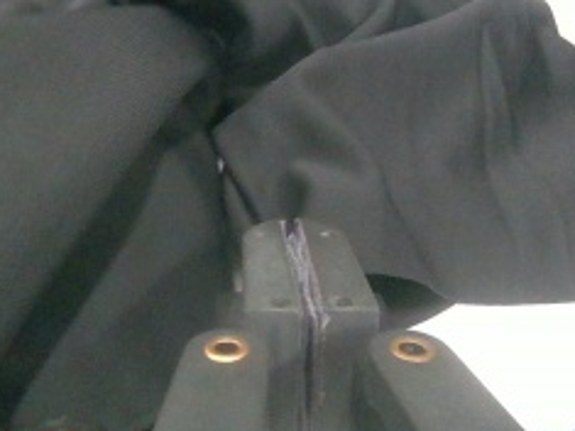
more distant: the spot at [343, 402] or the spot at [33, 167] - the spot at [33, 167]
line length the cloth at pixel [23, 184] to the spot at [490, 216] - 14 cm
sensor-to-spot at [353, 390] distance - 8 cm
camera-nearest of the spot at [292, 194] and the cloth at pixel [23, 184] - the cloth at pixel [23, 184]
